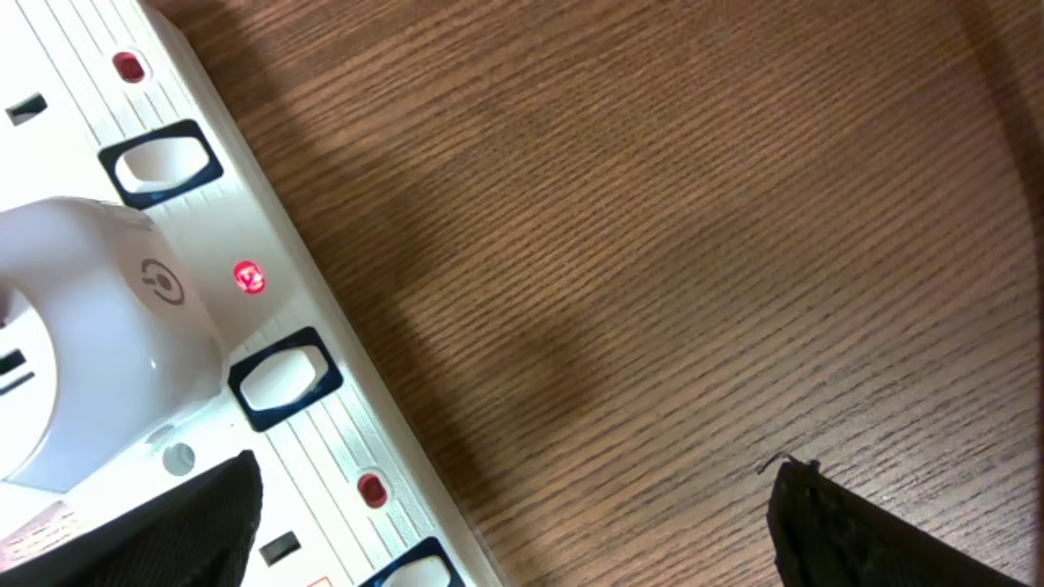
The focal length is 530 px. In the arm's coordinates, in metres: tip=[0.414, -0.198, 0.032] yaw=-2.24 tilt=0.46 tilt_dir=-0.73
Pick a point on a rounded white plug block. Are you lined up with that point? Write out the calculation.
Rounded white plug block: pixel (82, 353)
Spot straight below the gripper: (512, 432)
Gap right in the picture ≈ -0.068 m
Gap up in the picture ≈ 0.025 m
Picture right, in the arm's axes = (cos(yaw), sin(yaw)) = (cos(-2.24), sin(-2.24)) = (-0.620, -0.784)
Picture up, in the arm's axes = (-sin(yaw), cos(yaw)) = (0.784, -0.620)
Move = gap right × picture right + gap up × picture up = -0.068 × (-0.620, -0.784) + 0.025 × (0.784, -0.620) = (0.062, 0.038) m
New position = tip + move = (0.414, -0.198) + (0.062, 0.038) = (0.476, -0.160) m
Distance to move = √(0.062² + 0.038²) = 0.073 m
Lined up (within 0.02 m)? 0.073 ≥ 0.02, so no
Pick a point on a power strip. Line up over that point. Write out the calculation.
Power strip: pixel (310, 310)
Spot straight below the gripper: (512, 432)
Gap right in the picture ≈ -0.046 m
Gap up in the picture ≈ 0.031 m
Picture right, in the arm's axes = (cos(yaw), sin(yaw)) = (cos(-2.24), sin(-2.24)) = (-0.620, -0.784)
Picture up, in the arm's axes = (-sin(yaw), cos(yaw)) = (0.784, -0.620)
Move = gap right × picture right + gap up × picture up = -0.046 × (-0.620, -0.784) + 0.031 × (0.784, -0.620) = (0.053, 0.017) m
New position = tip + move = (0.414, -0.198) + (0.053, 0.017) = (0.467, -0.181) m
Distance to move = √(0.053² + 0.017²) = 0.056 m
Already lined up (within 0.02 m)? 0.056 ≥ 0.02, so no
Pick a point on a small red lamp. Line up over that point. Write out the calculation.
Small red lamp: pixel (247, 279)
Spot straight below the gripper: (512, 432)
Gap right in the picture ≈ -0.059 m
Gap up in the picture ≈ 0.037 m
Picture right, in the arm's axes = (cos(yaw), sin(yaw)) = (cos(-2.24), sin(-2.24)) = (-0.620, -0.784)
Picture up, in the arm's axes = (-sin(yaw), cos(yaw)) = (0.784, -0.620)
Move = gap right × picture right + gap up × picture up = -0.059 × (-0.620, -0.784) + 0.037 × (0.784, -0.620) = (0.066, 0.023) m
New position = tip + move = (0.414, -0.198) + (0.066, 0.023) = (0.480, -0.175) m
Distance to move = √(0.066² + 0.023²) = 0.070 m
Already lined up (within 0.02 m)? 0.070 ≥ 0.02, so no
